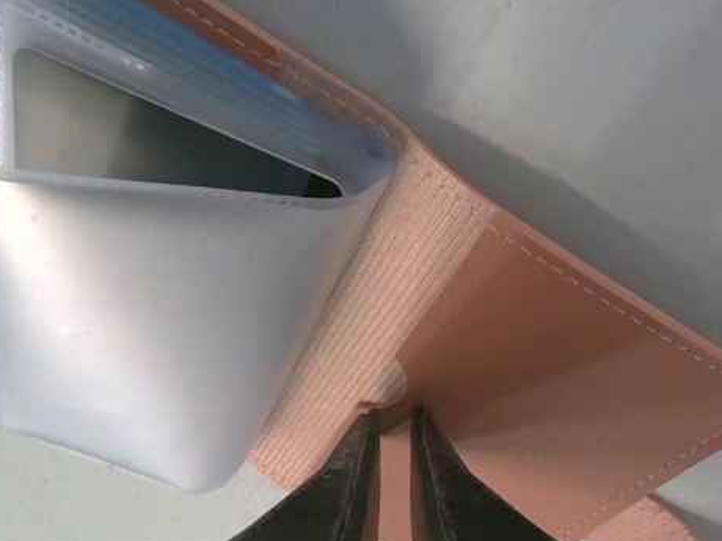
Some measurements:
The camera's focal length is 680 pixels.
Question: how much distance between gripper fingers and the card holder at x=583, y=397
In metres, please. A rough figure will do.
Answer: About 0.04 m from the card holder at x=583, y=397.

